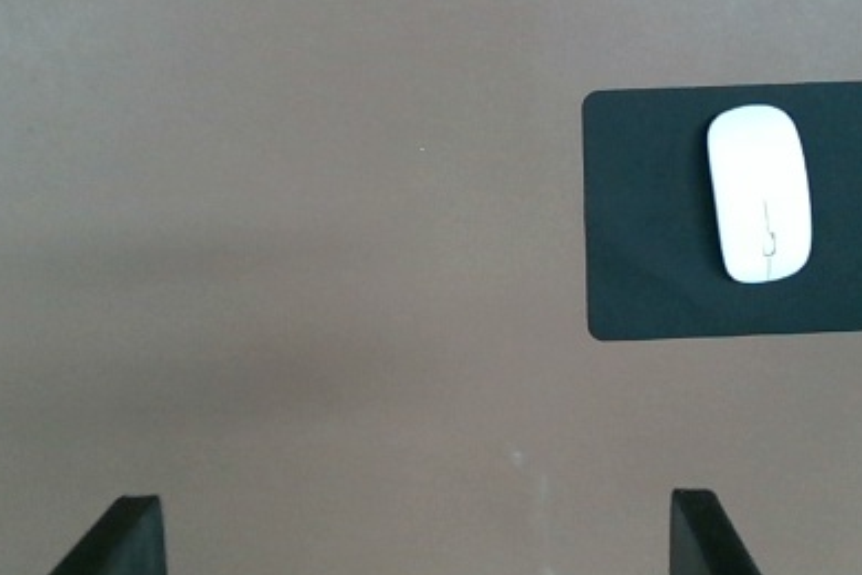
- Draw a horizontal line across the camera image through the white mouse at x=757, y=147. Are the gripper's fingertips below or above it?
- The gripper's fingertips appear below the white mouse at x=757, y=147 in the camera image.
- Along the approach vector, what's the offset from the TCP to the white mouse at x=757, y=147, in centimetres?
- 37.2 centimetres from the fingertips.
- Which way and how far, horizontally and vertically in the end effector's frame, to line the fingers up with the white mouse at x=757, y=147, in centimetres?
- You'd move 18.4 centimetres right and 5.3 centimetres up.
